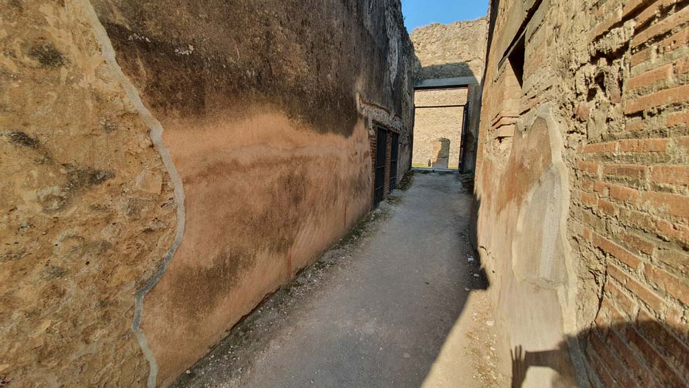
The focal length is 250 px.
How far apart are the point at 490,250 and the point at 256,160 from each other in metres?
2.86

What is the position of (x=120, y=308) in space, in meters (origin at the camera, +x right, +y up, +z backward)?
(-1.32, -0.68, -1.48)

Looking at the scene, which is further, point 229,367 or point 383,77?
point 383,77

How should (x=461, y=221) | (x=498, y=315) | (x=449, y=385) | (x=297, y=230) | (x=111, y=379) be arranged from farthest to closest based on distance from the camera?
(x=461, y=221) → (x=297, y=230) → (x=498, y=315) → (x=449, y=385) → (x=111, y=379)

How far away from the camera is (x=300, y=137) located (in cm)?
302

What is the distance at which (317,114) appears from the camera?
3.37m

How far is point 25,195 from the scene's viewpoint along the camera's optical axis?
111 cm

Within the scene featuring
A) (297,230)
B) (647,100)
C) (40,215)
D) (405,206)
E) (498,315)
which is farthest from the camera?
(405,206)

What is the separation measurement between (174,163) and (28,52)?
752 millimetres

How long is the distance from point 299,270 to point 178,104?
7.60 feet

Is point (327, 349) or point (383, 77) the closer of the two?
point (327, 349)

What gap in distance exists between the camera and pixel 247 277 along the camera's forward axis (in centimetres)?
240

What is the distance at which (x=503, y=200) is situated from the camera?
2.49m

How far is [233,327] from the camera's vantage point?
2334 mm

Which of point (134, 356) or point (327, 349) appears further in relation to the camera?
point (327, 349)

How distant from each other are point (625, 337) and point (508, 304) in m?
1.23

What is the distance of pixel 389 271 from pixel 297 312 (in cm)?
147

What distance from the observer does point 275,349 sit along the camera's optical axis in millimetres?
2197

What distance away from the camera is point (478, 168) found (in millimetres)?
4793

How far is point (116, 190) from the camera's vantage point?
4.66 ft

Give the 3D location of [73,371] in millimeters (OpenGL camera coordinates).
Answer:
(-1424, -930, -1315)

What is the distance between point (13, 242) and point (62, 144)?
473 millimetres

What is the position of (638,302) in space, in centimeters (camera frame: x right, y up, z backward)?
(104, -38, -89)
